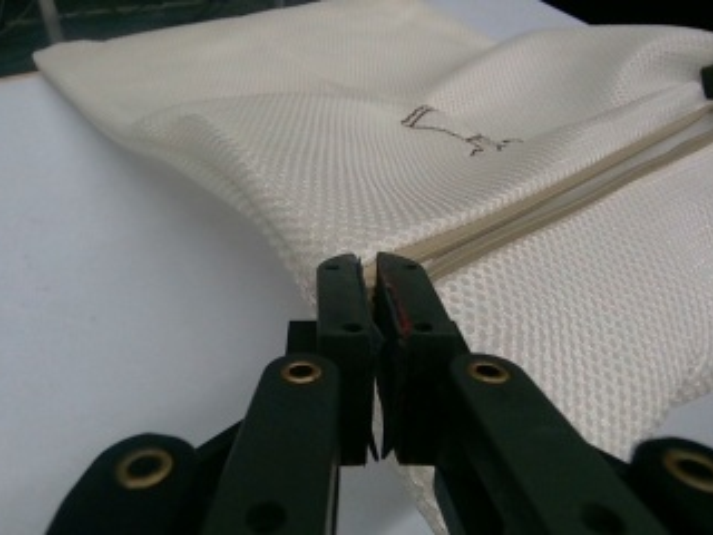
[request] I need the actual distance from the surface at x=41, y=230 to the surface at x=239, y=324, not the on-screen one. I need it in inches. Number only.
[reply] 5.0
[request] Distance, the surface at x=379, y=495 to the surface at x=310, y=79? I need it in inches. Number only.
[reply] 12.8
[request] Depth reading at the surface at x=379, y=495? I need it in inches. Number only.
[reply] 7.8
